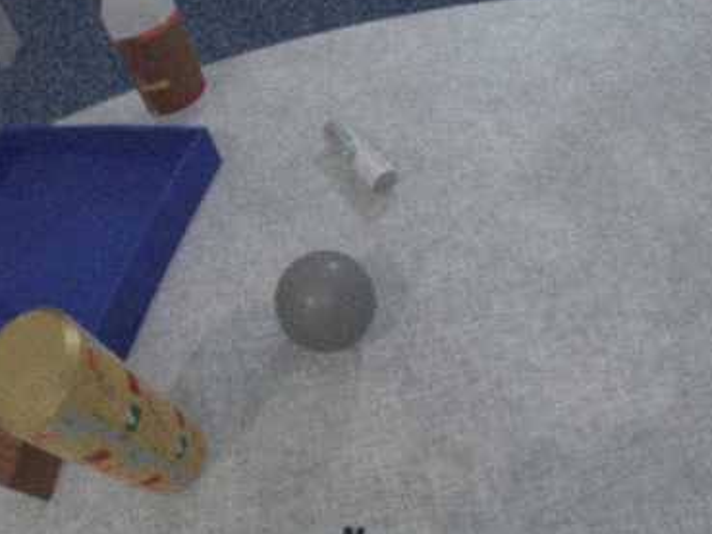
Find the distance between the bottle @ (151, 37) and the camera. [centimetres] 37.2 cm
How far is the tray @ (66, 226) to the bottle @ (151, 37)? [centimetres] 16.4 cm
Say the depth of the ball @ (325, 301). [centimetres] 27.0 cm
